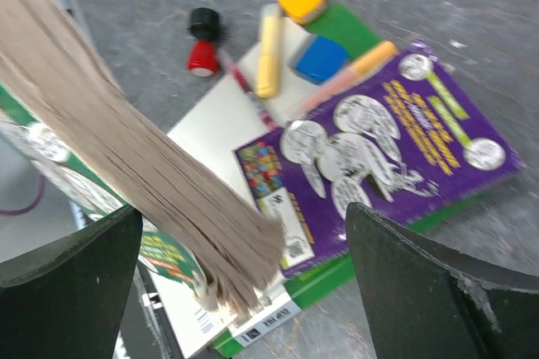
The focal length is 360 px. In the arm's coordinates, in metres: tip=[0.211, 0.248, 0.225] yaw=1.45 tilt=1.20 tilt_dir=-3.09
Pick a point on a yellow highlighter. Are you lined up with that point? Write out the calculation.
Yellow highlighter: at (271, 15)
Where the gripper would land if lowered straight down: (323, 237)
Offset right in the picture: about -0.052 m
Offset up in the picture: about 0.258 m
Picture right, in the arm's axes = (cos(yaw), sin(yaw)) = (cos(1.45), sin(1.45)) = (0.121, 0.993)
Picture up, in the arm's axes = (-sin(yaw), cos(yaw)) = (-0.993, 0.121)
Move = offset right * picture right + offset up * picture up = -0.052 * (0.121, 0.993) + 0.258 * (-0.993, 0.121) = (-0.262, -0.020) m
Goal = tip + move = (0.211, 0.248) + (-0.262, -0.020) = (-0.051, 0.228) m
Distance to move = sqrt((-0.262)^2 + (-0.020)^2) = 0.263 m
Lined up (within 0.02 m)? 0.263 >= 0.02, so no
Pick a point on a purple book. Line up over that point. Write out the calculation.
Purple book: at (396, 148)
Where the gripper would land if lowered straight down: (323, 237)
Offset right in the picture: about 0.062 m
Offset up in the picture: about 0.069 m
Picture right, in the arm's axes = (cos(yaw), sin(yaw)) = (cos(1.45), sin(1.45)) = (0.121, 0.993)
Picture up, in the arm's axes = (-sin(yaw), cos(yaw)) = (-0.993, 0.121)
Move = offset right * picture right + offset up * picture up = 0.062 * (0.121, 0.993) + 0.069 * (-0.993, 0.121) = (-0.061, 0.070) m
Goal = tip + move = (0.211, 0.248) + (-0.061, 0.070) = (0.150, 0.318) m
Distance to move = sqrt((-0.061)^2 + 0.070^2) = 0.093 m
Lined up before moving (within 0.02 m)? 0.093 >= 0.02, so no
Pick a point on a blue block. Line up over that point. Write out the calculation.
Blue block: at (320, 58)
Where the gripper would land if lowered straight down: (323, 237)
Offset right in the picture: about 0.002 m
Offset up in the picture: about 0.179 m
Picture right, in the arm's axes = (cos(yaw), sin(yaw)) = (cos(1.45), sin(1.45)) = (0.121, 0.993)
Picture up, in the arm's axes = (-sin(yaw), cos(yaw)) = (-0.993, 0.121)
Move = offset right * picture right + offset up * picture up = 0.002 * (0.121, 0.993) + 0.179 * (-0.993, 0.121) = (-0.178, 0.024) m
Goal = tip + move = (0.211, 0.248) + (-0.178, 0.024) = (0.033, 0.272) m
Distance to move = sqrt((-0.178)^2 + 0.024^2) = 0.180 m
Lined up before moving (within 0.02 m)? 0.180 >= 0.02, so no
